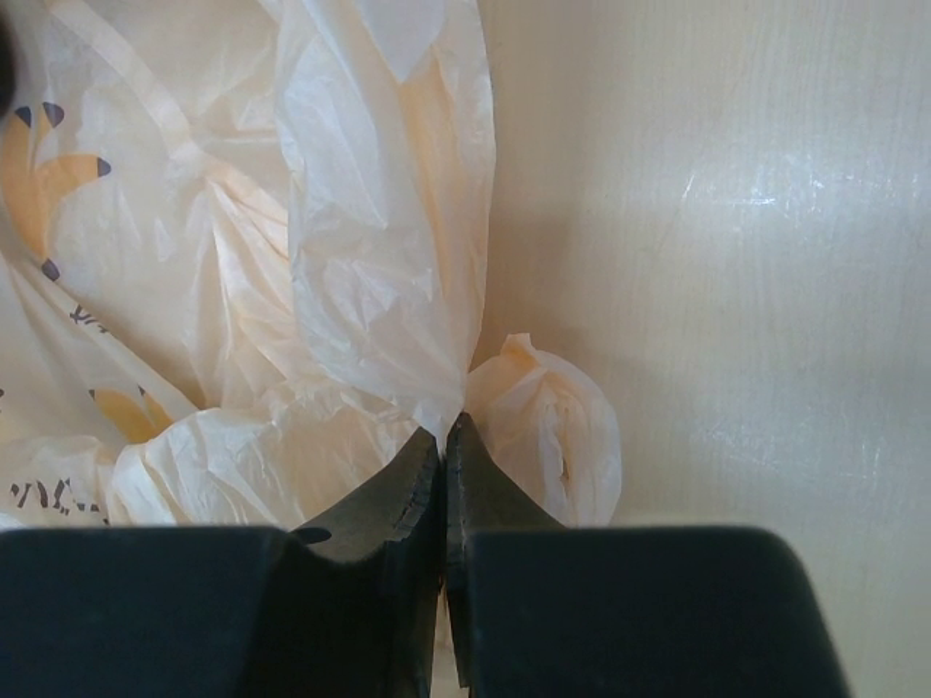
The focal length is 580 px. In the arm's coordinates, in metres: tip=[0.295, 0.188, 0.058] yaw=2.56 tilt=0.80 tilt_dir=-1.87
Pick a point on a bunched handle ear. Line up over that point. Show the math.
Bunched handle ear: pixel (546, 422)
Where the gripper would land: (480, 403)
Error right in the image ~ 0.025 m
Error up in the image ~ 0.001 m
Image right, in the arm's axes = (cos(yaw), sin(yaw)) = (cos(2.56), sin(2.56)) = (-0.836, 0.549)
Image up, in the arm's axes = (-sin(yaw), cos(yaw)) = (-0.549, -0.836)
Move = error right * image right + error up * image up = 0.025 * (-0.836, 0.549) + 0.001 * (-0.549, -0.836) = (-0.021, 0.013) m
Goal = tip + move = (0.295, 0.188) + (-0.021, 0.013) = (0.274, 0.201) m
Distance to move = sqrt((-0.021)**2 + 0.013**2) = 0.025 m
Already lined up (within 0.02 m)? 0.025 >= 0.02, so no
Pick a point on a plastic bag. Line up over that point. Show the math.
Plastic bag: pixel (364, 262)
Where the gripper would land: (480, 403)
Error right in the image ~ -0.019 m
Error up in the image ~ 0.042 m
Image right, in the arm's axes = (cos(yaw), sin(yaw)) = (cos(2.56), sin(2.56)) = (-0.836, 0.549)
Image up, in the arm's axes = (-sin(yaw), cos(yaw)) = (-0.549, -0.836)
Move = error right * image right + error up * image up = -0.019 * (-0.836, 0.549) + 0.042 * (-0.549, -0.836) = (-0.007, -0.046) m
Goal = tip + move = (0.295, 0.188) + (-0.007, -0.046) = (0.288, 0.142) m
Distance to move = sqrt((-0.007)**2 + (-0.046)**2) = 0.047 m
Already lined up (within 0.02 m)? 0.047 >= 0.02, so no
